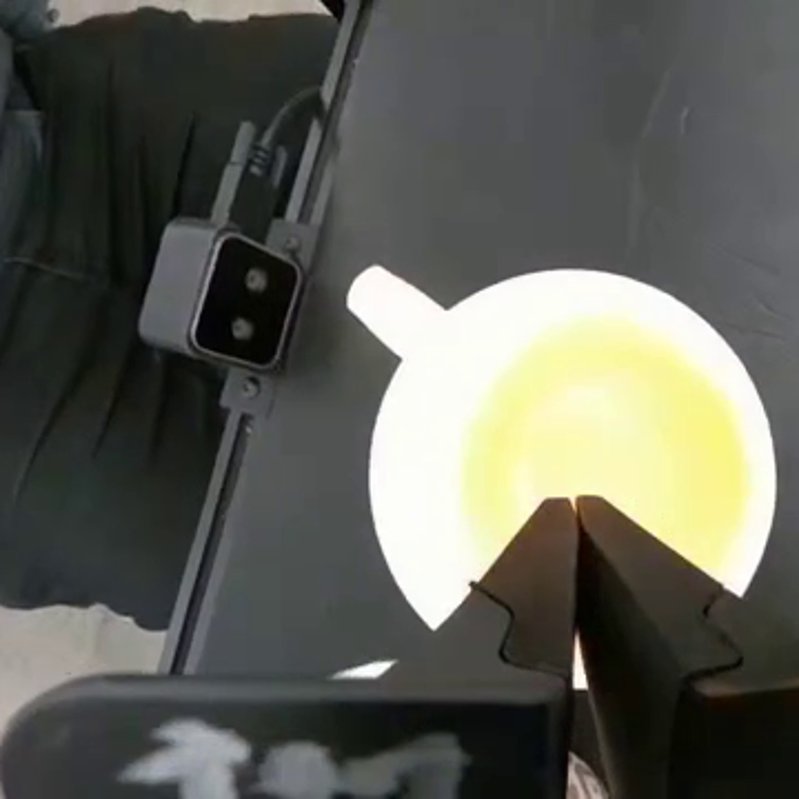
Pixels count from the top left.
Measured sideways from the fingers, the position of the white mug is 2.0 cm to the left.
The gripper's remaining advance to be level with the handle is 7.9 cm.
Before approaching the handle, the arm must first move 3.8 cm to the left and 1.5 cm up.
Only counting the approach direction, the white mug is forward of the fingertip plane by 5.7 cm.
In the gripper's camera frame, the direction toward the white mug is up.
